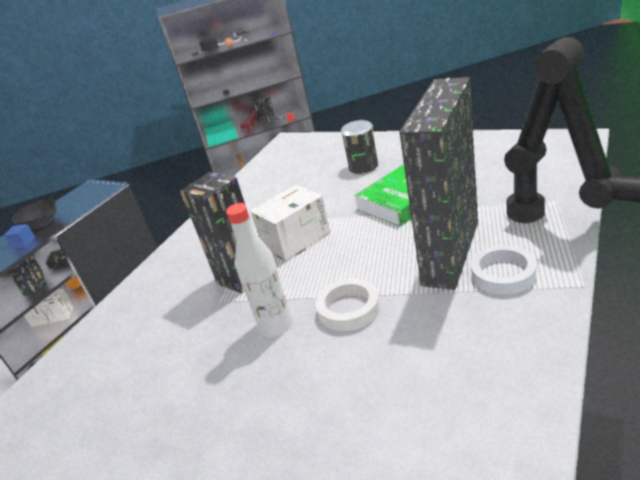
farther target (the box at <441, 181>, point <449, 67>) - point <449, 67>
farther target (point <259, 323>, point <223, 283>) - point <223, 283>
farther target (the bottle at <259, 276>, point <309, 233>) - point <309, 233>
farther target (point <308, 199>, point <102, 234>) - point <102, 234>
measured depth of point <297, 226> - 107 cm
